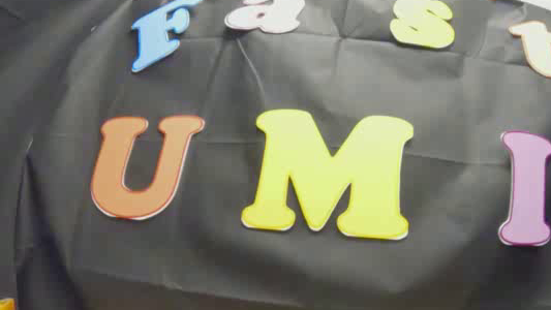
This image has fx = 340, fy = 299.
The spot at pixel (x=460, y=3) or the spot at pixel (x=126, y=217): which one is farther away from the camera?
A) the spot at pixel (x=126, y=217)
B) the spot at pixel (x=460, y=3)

B

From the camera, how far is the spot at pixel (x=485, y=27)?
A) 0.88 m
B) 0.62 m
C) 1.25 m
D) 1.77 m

A

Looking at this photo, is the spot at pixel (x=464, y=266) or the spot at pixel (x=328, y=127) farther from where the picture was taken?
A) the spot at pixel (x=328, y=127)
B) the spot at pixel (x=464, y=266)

A

